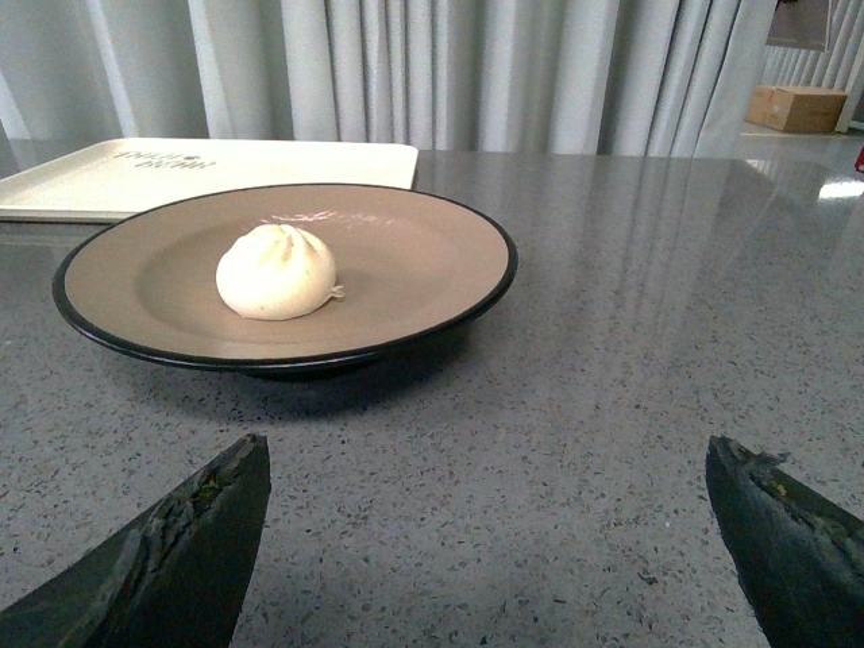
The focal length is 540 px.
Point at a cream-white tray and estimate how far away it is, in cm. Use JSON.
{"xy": [83, 184], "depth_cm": 54.0}
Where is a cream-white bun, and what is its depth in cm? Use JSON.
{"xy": [278, 270], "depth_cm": 25.0}
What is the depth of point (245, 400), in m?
0.247
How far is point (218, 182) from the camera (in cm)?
55.3
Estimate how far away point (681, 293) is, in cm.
35.1
